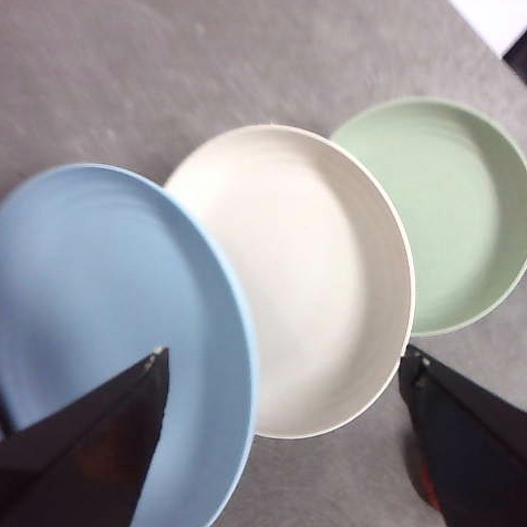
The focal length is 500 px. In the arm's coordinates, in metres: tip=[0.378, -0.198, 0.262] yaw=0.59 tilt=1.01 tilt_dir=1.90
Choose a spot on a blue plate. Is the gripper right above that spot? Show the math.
Blue plate: at (94, 272)
Going straight down, the gripper lands at: (166, 482)
Gap right in the picture ≈ -0.057 m
Gap up in the picture ≈ 0.101 m
Picture right, in the arm's axes = (cos(yaw), sin(yaw)) = (cos(0.59), sin(0.59)) = (0.831, 0.556)
Picture up, in the arm's axes = (-sin(yaw), cos(yaw)) = (-0.556, 0.831)
Move = gap right · picture right + gap up · picture up = -0.057 · (0.831, 0.556) + 0.101 · (-0.556, 0.831) = (-0.104, 0.052) m
Goal = tip + move = (0.378, -0.198) + (-0.104, 0.052) = (0.274, -0.146) m
Distance to move = √((-0.104)² + 0.052²) = 0.116 m
Lined up (within 0.02 m)? 0.116 ≥ 0.02, so no
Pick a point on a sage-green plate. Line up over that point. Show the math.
Sage-green plate: at (456, 177)
Going straight down, the gripper lands at: (166, 482)
Gap right in the picture ≈ 0.205 m
Gap up in the picture ≈ 0.248 m
Picture right, in the arm's axes = (cos(yaw), sin(yaw)) = (cos(0.59), sin(0.59)) = (0.831, 0.556)
Picture up, in the arm's axes = (-sin(yaw), cos(yaw)) = (-0.556, 0.831)
Move = gap right · picture right + gap up · picture up = 0.205 · (0.831, 0.556) + 0.248 · (-0.556, 0.831) = (0.032, 0.320) m
Goal = tip + move = (0.378, -0.198) + (0.032, 0.320) = (0.410, 0.122) m
Distance to move = √(0.032² + 0.320²) = 0.322 m
Already lined up (within 0.02 m)? 0.322 ≥ 0.02, so no
